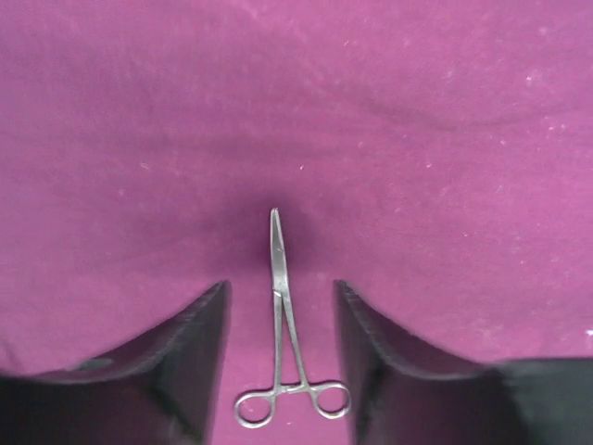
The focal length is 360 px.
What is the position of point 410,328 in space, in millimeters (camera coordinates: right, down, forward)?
(62, 59, 205)

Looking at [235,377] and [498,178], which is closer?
[498,178]

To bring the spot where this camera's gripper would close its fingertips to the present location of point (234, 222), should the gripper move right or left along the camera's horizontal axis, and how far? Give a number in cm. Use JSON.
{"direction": "left", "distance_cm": 2.4}

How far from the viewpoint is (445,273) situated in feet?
0.633

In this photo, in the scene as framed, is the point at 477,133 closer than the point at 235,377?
Yes

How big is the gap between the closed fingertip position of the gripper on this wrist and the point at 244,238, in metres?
0.039

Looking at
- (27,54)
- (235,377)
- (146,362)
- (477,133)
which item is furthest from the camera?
(235,377)

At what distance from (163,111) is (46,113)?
0.156 ft

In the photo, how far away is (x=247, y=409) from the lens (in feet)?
0.713

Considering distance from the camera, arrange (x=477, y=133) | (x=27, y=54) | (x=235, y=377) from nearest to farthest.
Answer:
(x=27, y=54) < (x=477, y=133) < (x=235, y=377)

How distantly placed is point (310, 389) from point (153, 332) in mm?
149

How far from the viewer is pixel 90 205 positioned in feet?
0.538

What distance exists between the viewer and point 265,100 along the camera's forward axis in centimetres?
15.4

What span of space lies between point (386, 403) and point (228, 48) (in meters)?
0.138

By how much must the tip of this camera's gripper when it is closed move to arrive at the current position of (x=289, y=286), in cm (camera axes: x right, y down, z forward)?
(0.1, 0.7, 4.0)

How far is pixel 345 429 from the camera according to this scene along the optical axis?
0.230m

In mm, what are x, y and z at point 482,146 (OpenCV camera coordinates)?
(84, -37, 168)

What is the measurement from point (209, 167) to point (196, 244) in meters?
0.039

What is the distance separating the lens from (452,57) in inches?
6.03

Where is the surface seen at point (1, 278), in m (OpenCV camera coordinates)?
(-0.146, 0.026, 0.174)

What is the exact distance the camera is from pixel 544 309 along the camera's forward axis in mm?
208

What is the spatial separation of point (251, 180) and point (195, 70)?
51mm

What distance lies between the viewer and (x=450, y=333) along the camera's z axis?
20.8cm

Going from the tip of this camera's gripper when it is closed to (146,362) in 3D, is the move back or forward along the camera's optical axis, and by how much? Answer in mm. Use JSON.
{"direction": "back", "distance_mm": 75}

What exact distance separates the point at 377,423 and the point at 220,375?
139 mm

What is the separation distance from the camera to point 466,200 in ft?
0.585
